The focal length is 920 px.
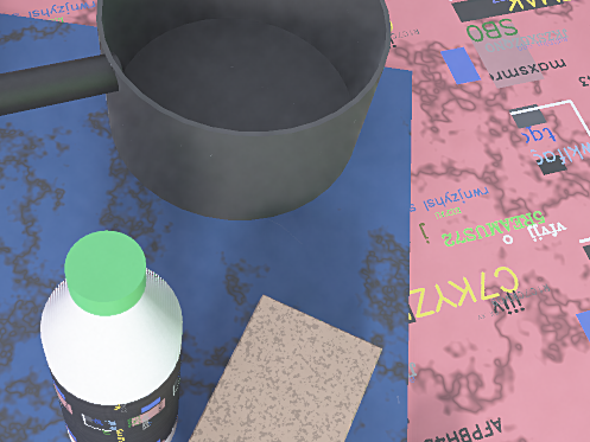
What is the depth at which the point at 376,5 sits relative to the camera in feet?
1.802

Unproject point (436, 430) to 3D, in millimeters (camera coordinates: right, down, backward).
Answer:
(79, 118, -519)

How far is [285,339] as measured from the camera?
47.1 cm

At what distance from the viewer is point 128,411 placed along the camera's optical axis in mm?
403

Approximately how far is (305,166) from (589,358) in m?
0.206

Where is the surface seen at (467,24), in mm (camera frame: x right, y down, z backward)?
(127, -145, -676)

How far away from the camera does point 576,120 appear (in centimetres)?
64.3

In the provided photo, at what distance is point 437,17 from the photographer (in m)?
0.675

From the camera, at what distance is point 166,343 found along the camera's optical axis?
1.249 feet

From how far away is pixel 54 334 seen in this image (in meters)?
0.373

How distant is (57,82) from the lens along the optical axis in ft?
1.579

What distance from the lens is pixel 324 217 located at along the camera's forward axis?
0.576 m

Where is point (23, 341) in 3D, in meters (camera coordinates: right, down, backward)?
(-0.152, 0.068, -0.511)
